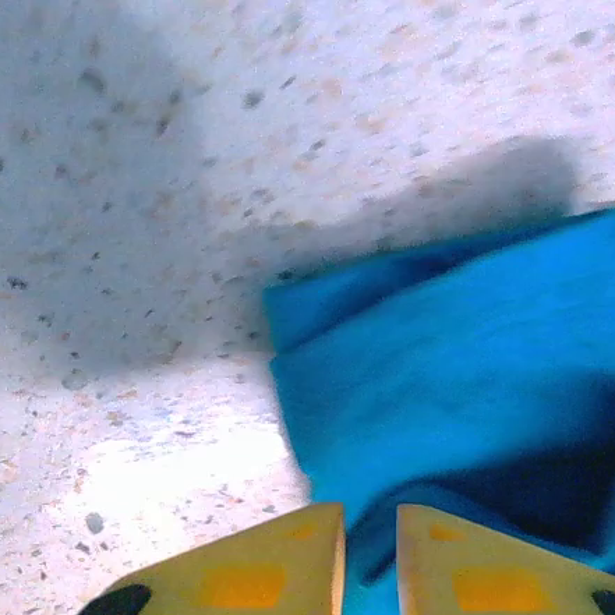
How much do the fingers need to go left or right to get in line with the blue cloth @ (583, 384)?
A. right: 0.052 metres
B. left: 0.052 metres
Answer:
A
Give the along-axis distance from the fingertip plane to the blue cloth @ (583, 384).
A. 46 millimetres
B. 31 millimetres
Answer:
A
